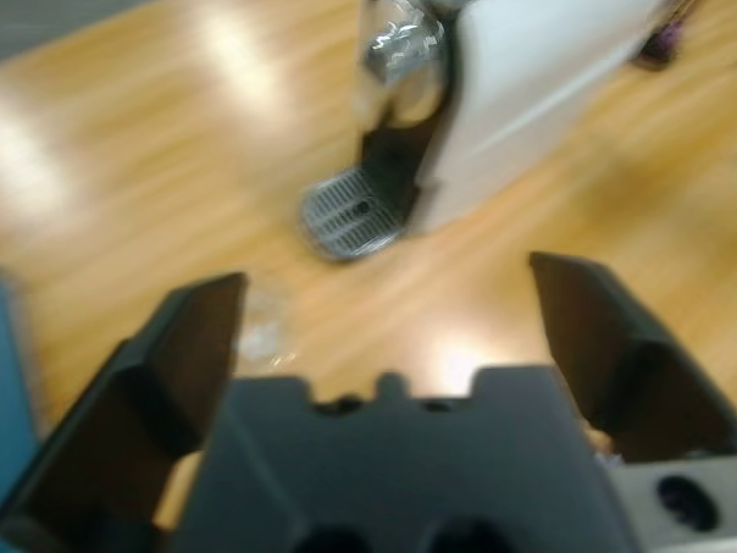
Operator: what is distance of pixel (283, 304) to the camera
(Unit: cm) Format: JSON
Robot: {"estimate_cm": 33.1}
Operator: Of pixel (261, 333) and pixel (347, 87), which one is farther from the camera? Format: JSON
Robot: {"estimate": "pixel (347, 87)"}
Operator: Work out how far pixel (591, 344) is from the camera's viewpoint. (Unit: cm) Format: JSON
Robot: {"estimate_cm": 8.3}
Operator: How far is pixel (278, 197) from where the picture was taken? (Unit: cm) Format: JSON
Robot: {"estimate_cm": 36.5}
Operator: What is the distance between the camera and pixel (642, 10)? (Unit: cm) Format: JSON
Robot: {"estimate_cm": 22.9}
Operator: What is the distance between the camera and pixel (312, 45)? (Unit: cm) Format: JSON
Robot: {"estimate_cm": 42.7}
